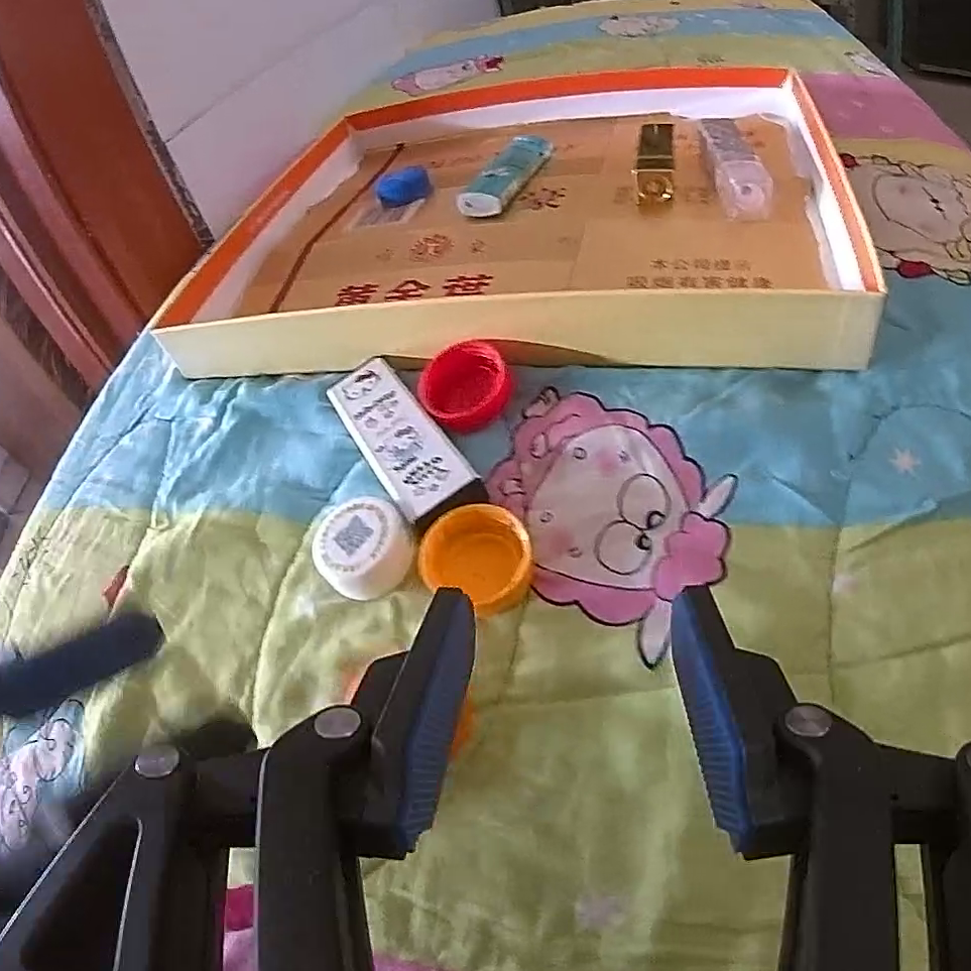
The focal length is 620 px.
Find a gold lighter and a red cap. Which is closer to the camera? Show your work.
Gold lighter: pixel (653, 159), depth: about 26.4 cm
Red cap: pixel (469, 382), depth: about 21.2 cm
Depths: 21.2 < 26.4
Answer: red cap
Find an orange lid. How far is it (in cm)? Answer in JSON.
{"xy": [480, 551], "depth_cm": 17.2}
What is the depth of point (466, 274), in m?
0.260
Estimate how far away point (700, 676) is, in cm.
9.4
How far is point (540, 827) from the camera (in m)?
0.125
